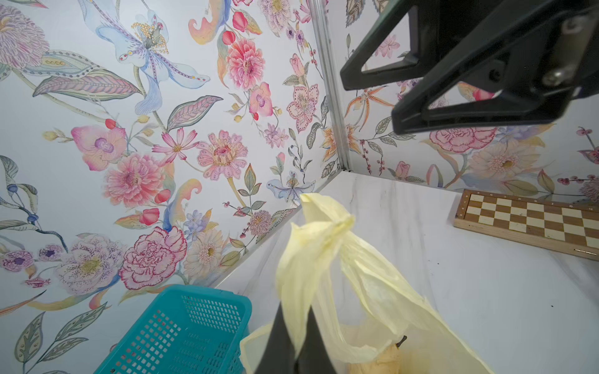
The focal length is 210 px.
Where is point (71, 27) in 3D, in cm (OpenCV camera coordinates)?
(-40.9, -26.3, 38.0)

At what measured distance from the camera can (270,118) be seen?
2.295 feet

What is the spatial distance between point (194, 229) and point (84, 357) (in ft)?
1.078

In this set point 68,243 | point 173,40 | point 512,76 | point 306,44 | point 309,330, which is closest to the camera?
point 309,330

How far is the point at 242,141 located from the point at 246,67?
0.201m

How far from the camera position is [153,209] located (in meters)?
0.517

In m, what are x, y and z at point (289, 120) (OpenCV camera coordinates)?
(-0.027, -0.209, 0.752)

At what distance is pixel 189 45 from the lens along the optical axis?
1.671 ft

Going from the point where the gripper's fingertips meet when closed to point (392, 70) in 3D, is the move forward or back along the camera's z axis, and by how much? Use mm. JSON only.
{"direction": "forward", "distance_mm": 54}

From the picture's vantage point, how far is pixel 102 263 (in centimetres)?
46.7

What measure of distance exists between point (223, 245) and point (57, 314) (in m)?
0.356

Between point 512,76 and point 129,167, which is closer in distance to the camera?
point 512,76

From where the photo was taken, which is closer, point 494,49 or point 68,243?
point 494,49

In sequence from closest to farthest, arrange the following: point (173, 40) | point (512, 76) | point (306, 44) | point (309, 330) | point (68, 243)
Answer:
point (309, 330) < point (512, 76) < point (68, 243) < point (173, 40) < point (306, 44)

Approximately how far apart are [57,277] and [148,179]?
0.240 metres

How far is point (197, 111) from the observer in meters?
0.548

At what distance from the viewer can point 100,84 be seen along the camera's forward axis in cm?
41.8

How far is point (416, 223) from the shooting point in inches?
22.69

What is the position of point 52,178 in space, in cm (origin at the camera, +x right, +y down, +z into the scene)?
(-46.2, -0.6, 39.7)

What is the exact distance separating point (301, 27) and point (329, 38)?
0.110 m

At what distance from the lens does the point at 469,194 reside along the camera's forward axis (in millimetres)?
566

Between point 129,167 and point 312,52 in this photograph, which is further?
point 312,52

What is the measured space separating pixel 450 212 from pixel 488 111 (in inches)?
23.04

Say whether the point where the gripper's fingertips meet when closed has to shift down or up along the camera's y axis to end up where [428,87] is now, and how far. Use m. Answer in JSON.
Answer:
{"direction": "up", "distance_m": 0.089}

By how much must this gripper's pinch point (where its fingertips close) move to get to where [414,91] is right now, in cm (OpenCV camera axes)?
(5.4, -8.9, 0.0)

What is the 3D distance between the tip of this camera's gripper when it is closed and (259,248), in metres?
0.605

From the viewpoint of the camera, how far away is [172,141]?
0.521 metres
